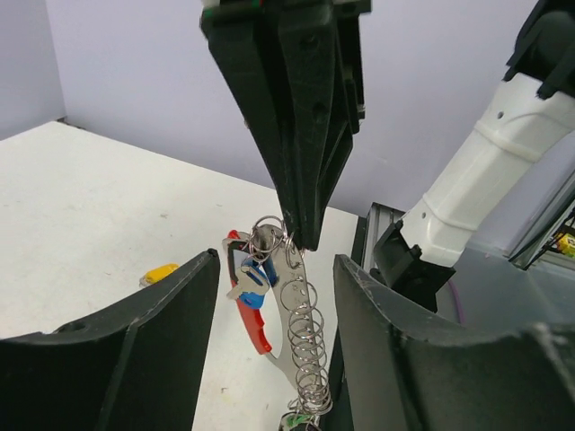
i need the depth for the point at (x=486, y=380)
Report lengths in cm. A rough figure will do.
Around 4 cm.
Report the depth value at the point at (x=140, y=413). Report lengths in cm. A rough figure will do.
Around 8 cm.
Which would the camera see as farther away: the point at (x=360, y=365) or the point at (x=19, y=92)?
The point at (x=19, y=92), by depth.
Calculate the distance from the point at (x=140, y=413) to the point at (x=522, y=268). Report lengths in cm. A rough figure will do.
Estimated: 76 cm.
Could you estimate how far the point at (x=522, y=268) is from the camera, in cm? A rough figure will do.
Estimated at 66 cm.
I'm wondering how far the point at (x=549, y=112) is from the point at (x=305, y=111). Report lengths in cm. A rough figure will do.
About 25 cm apart.
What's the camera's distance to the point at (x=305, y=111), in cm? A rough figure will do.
Depth: 17 cm.
